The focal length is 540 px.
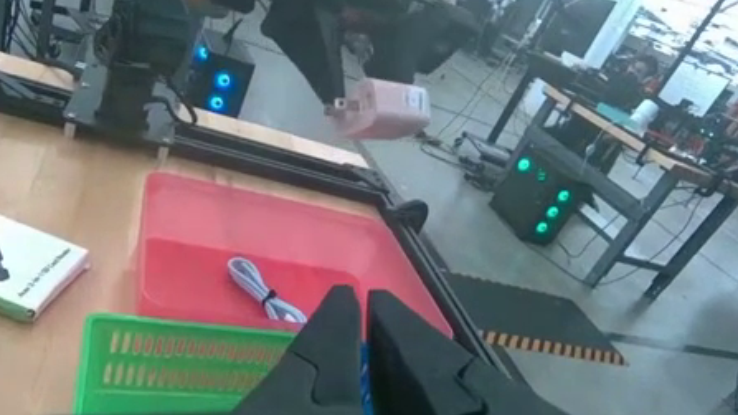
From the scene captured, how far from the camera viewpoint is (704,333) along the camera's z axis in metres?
3.773

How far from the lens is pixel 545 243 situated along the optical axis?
3886 mm

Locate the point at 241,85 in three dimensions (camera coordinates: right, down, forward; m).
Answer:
(-0.714, -0.678, 2.946)

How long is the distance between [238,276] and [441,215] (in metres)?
3.210

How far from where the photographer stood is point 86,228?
0.469m

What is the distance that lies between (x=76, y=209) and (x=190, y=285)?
0.465 feet

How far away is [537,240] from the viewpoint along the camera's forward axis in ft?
12.686

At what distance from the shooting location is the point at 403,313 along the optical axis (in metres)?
0.092

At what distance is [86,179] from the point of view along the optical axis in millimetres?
541

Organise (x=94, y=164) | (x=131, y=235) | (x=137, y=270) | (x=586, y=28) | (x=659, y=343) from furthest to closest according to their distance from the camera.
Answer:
(x=586, y=28)
(x=659, y=343)
(x=94, y=164)
(x=131, y=235)
(x=137, y=270)

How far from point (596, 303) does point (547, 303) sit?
21.35 inches

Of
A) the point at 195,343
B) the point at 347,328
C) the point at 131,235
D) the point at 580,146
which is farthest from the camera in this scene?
the point at 580,146

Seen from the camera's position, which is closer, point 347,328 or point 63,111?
point 347,328

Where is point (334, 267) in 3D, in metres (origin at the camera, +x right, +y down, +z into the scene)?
(-0.040, 0.067, 0.591)

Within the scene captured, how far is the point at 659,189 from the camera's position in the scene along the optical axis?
3438 millimetres

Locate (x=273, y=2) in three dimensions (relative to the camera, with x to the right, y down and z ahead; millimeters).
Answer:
(-61, -128, 336)

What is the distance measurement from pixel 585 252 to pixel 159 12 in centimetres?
378.2

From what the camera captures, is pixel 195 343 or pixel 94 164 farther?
pixel 94 164

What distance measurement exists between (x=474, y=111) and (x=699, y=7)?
177.5 cm

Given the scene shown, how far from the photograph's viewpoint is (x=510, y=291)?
3019 millimetres

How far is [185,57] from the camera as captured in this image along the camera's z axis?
0.623 m

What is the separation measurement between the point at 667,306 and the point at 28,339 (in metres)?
4.322
